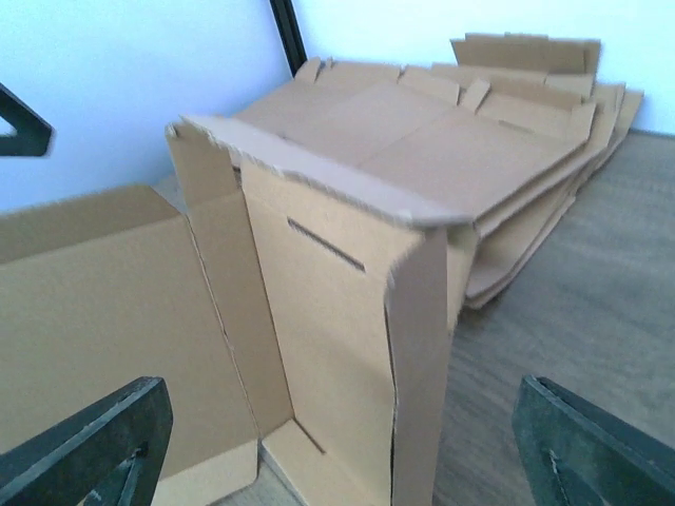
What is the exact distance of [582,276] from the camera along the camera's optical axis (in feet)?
1.160

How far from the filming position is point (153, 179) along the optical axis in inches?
28.77

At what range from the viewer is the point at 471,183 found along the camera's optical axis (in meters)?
0.446

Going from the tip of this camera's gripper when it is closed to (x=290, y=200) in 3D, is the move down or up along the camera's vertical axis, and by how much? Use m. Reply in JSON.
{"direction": "up", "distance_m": 0.056}

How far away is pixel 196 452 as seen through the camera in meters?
0.291

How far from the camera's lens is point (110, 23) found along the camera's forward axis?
60.3 cm

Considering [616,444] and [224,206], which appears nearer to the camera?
[616,444]

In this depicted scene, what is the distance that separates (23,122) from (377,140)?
428 millimetres

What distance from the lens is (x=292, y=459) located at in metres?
0.298

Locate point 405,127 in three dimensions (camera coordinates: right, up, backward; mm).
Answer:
(95, 171, -559)

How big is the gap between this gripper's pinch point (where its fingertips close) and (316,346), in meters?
0.124

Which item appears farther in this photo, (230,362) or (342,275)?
(230,362)

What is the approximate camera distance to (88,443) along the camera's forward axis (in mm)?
69

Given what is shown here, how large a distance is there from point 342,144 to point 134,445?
0.520 meters

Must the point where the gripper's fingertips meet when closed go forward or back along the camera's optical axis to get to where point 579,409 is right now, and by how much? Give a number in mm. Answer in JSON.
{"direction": "back", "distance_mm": 19}

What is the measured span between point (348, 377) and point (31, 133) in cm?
18.7

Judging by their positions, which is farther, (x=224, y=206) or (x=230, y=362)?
(x=230, y=362)

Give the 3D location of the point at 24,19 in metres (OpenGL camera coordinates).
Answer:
(-0.409, 0.307, -0.538)

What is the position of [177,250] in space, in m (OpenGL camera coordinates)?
(-0.079, 0.001, -0.205)

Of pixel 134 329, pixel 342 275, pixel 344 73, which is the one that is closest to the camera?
pixel 342 275

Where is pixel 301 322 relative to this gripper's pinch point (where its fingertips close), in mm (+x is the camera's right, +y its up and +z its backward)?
(-20, -2, -125)

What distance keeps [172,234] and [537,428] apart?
0.565ft

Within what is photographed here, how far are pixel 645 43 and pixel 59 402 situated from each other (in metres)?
0.620

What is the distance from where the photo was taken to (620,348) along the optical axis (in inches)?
11.88

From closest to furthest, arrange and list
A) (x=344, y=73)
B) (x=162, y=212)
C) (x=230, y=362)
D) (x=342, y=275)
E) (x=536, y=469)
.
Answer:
(x=536, y=469) < (x=342, y=275) < (x=162, y=212) < (x=230, y=362) < (x=344, y=73)

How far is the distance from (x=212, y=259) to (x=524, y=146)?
1.310 feet

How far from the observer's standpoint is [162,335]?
22.6cm
